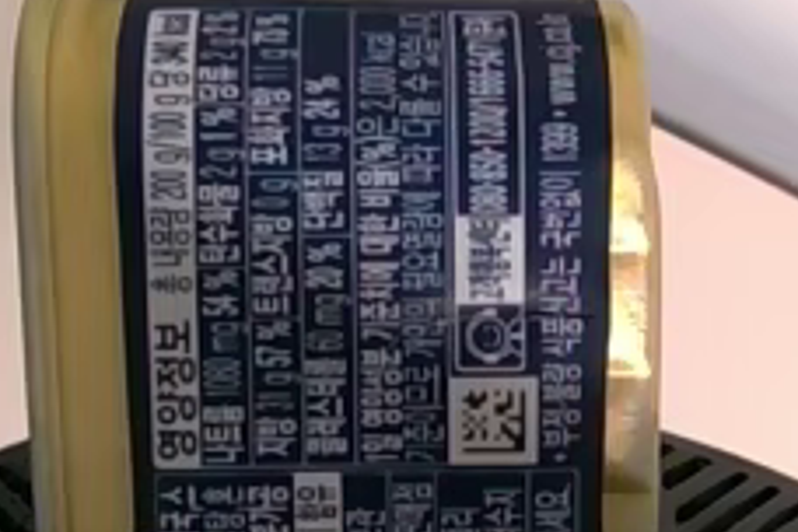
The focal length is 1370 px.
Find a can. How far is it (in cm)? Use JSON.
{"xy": [341, 229], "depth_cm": 10.1}
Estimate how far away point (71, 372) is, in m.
0.101
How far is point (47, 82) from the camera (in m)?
0.099
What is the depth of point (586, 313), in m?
0.103
